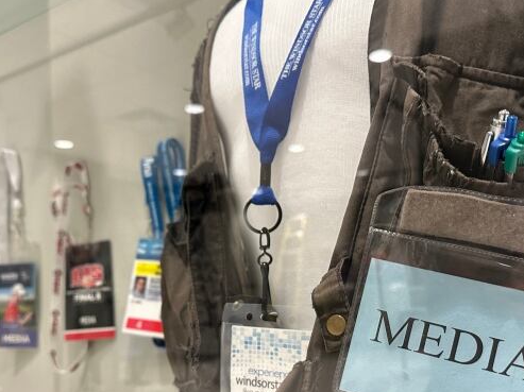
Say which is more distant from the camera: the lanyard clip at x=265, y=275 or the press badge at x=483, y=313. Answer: the lanyard clip
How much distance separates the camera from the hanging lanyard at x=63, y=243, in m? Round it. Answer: 0.97 m
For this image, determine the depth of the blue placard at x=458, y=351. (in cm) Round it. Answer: 47 cm
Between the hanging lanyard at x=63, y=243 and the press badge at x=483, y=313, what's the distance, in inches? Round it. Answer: 25 in
